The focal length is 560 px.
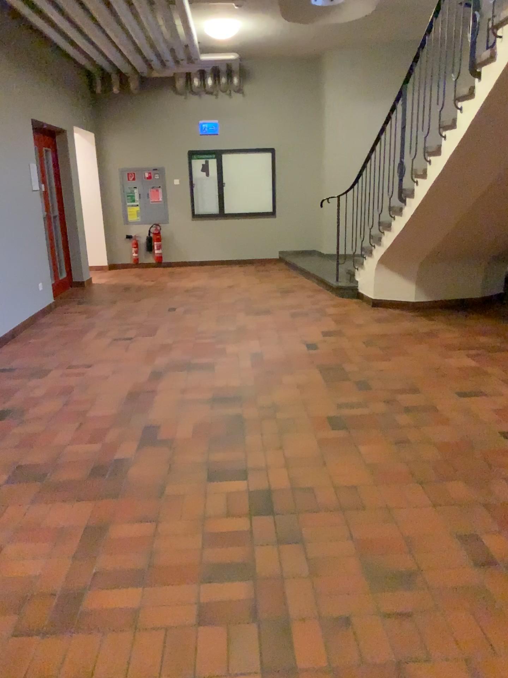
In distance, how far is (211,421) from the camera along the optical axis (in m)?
3.46

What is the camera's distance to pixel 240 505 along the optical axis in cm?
254

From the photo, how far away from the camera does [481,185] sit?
448cm

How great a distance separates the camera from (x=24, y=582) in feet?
6.83

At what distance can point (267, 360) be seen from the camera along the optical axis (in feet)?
15.2

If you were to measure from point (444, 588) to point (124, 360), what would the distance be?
3341 mm

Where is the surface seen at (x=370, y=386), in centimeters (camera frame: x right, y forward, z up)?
(82, 394, -38)

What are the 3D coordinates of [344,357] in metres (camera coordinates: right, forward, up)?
(0.75, 4.62, -0.21)

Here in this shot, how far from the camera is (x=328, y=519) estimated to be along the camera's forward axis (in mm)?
2406

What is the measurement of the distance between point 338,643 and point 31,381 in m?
3.21

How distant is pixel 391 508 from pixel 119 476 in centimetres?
132

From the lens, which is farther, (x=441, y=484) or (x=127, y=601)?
(x=441, y=484)

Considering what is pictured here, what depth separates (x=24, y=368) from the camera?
456cm

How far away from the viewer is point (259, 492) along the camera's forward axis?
2.64 metres

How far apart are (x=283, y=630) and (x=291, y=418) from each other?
5.62 ft

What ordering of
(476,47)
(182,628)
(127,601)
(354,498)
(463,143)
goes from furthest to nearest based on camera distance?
(463,143)
(476,47)
(354,498)
(127,601)
(182,628)

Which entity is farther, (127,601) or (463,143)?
(463,143)

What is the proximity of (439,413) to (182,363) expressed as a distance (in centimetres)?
210

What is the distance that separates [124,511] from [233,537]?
0.54m

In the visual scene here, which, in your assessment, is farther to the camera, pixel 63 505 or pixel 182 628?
pixel 63 505

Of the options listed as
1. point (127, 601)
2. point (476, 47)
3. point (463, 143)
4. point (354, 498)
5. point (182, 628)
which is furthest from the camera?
point (463, 143)

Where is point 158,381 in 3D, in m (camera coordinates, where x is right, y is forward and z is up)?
(-0.70, 4.21, -0.37)

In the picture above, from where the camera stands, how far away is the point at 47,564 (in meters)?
2.18
